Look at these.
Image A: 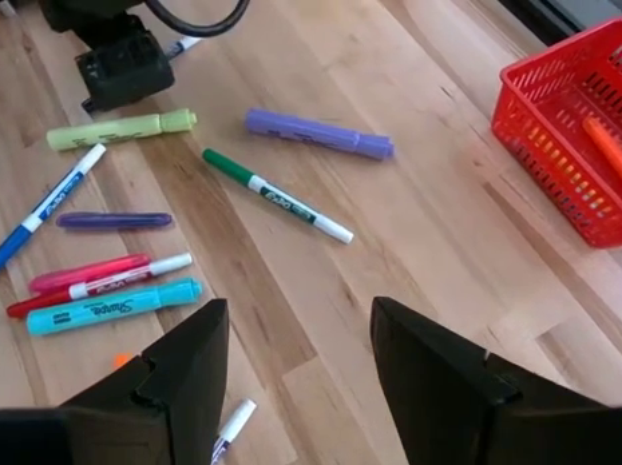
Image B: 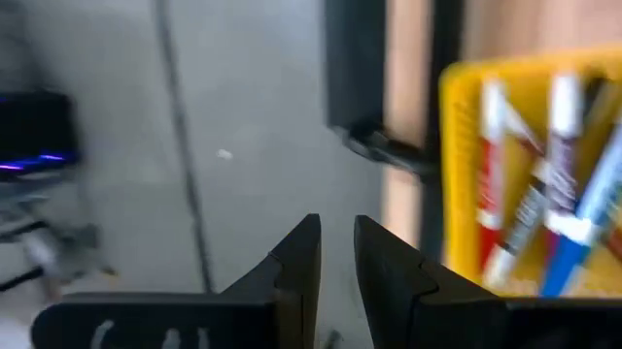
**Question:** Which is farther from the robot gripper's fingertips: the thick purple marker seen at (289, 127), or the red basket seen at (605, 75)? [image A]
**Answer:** The red basket

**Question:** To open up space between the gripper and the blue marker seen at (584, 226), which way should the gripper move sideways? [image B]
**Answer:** Left

